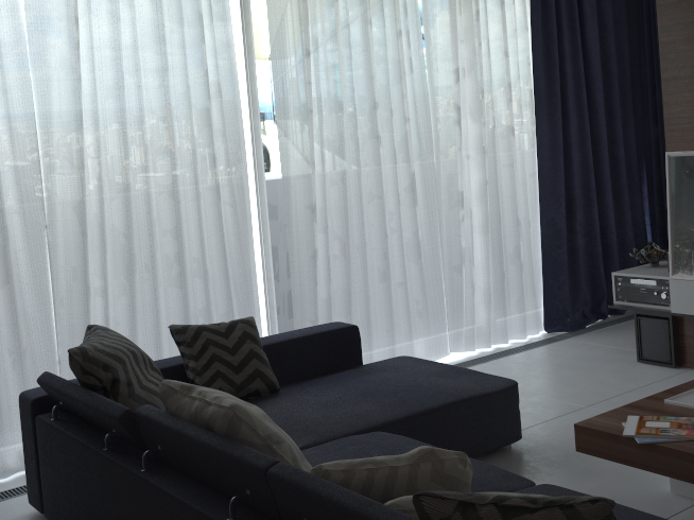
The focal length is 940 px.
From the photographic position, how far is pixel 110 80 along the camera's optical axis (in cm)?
452

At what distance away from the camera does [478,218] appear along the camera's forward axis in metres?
5.99

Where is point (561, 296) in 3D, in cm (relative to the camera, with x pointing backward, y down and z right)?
(-644, 25, 146)

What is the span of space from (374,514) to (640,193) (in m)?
5.35

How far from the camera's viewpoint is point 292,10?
5081mm

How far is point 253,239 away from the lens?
5056 mm

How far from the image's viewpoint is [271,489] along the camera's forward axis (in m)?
2.45

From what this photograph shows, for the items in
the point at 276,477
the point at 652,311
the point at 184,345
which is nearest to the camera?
the point at 276,477

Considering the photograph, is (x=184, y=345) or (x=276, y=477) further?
(x=184, y=345)

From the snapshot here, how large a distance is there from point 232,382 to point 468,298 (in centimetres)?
230

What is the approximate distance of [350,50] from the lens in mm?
5292

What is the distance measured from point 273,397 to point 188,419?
1.26 metres

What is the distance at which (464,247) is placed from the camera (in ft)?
19.2

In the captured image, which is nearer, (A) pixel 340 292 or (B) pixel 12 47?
(B) pixel 12 47

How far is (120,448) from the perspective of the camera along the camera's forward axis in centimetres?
322

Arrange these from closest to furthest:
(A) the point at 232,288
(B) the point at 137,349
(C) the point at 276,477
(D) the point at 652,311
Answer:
(C) the point at 276,477, (B) the point at 137,349, (A) the point at 232,288, (D) the point at 652,311

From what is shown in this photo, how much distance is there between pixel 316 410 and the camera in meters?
3.85

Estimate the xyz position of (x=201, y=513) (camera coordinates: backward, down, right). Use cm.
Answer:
(-262, 69, -40)

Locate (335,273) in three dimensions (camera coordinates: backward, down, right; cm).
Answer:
(-537, 7, -6)

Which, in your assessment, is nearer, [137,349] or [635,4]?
[137,349]

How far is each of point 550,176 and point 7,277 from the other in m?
3.63

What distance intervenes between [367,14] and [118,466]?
10.4 feet

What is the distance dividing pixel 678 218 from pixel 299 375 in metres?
2.27
